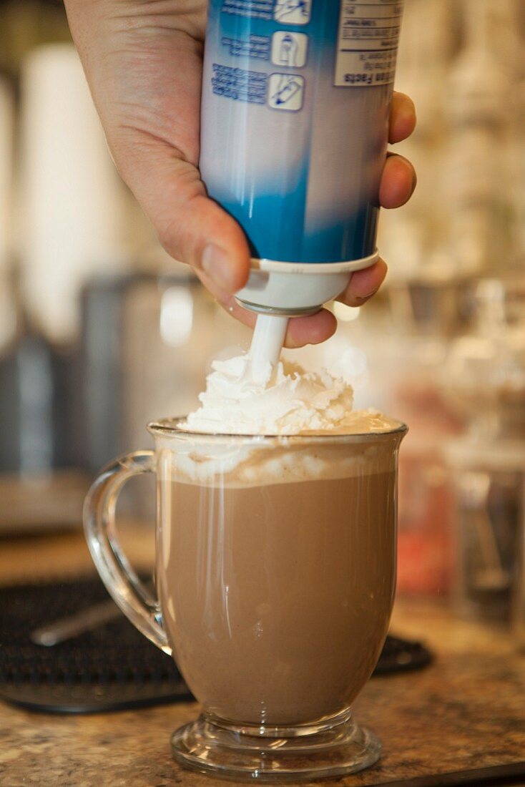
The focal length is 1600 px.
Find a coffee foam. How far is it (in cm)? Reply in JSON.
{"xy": [273, 459], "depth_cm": 56.0}
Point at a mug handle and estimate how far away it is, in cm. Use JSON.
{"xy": [111, 547], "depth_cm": 63.5}
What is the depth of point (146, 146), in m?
0.590
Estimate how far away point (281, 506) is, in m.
0.561
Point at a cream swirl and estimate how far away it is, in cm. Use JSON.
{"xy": [280, 402], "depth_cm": 57.3}
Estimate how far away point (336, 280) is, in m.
0.551
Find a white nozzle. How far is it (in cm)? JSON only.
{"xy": [267, 344], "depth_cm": 57.3}
